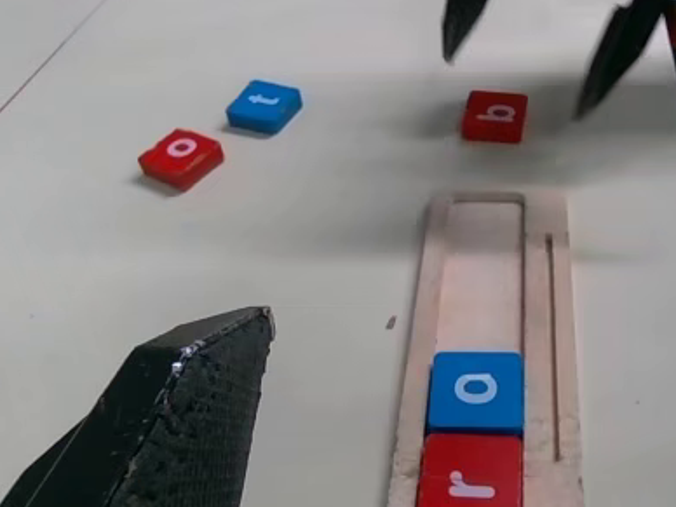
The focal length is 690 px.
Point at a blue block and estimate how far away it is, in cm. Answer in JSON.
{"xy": [476, 389], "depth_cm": 23.4}
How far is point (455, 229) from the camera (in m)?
0.299
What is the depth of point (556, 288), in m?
0.271
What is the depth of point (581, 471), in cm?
22.0
